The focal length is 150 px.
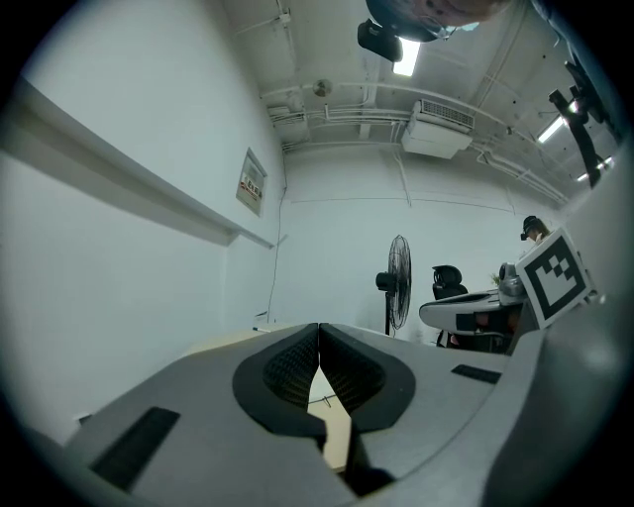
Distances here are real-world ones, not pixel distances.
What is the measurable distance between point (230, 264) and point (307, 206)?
1327mm

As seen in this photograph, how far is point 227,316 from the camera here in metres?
1.123

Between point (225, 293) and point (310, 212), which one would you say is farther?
point (310, 212)

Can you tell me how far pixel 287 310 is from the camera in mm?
1831

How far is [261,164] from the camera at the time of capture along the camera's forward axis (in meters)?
1.488

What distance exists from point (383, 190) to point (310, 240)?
4.316 feet

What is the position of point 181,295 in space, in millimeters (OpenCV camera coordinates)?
(-858, 294, 731)

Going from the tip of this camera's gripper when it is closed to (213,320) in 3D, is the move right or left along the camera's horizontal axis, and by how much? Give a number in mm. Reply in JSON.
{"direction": "left", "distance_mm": 838}

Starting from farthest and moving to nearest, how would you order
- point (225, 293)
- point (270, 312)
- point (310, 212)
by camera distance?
point (310, 212) → point (270, 312) → point (225, 293)

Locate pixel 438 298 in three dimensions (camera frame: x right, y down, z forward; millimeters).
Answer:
(1158, 474, 1167)

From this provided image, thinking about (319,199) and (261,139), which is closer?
(261,139)

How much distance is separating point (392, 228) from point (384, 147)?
4.895ft

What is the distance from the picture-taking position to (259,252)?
1.599 m

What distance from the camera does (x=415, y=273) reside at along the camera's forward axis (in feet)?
5.828

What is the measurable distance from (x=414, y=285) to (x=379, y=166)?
6.097 feet

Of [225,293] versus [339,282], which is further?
[339,282]

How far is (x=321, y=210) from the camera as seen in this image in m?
2.066

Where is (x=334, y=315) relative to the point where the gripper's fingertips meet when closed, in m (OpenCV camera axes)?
(0.203, 0.778, 1.667)

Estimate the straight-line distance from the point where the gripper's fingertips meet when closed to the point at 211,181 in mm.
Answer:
1111

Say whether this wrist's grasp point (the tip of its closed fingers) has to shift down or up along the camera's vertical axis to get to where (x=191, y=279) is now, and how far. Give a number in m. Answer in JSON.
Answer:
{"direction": "down", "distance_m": 0.153}

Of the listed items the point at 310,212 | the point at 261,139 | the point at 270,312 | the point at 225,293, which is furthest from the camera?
the point at 310,212

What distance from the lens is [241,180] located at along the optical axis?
1.205m

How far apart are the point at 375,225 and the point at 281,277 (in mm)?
1452

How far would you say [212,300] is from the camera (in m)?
1.004

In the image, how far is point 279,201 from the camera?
208.5cm

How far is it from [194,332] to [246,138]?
1.679 meters

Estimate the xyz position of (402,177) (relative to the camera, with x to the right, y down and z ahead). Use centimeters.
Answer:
(133.6, -112.7, 203.2)
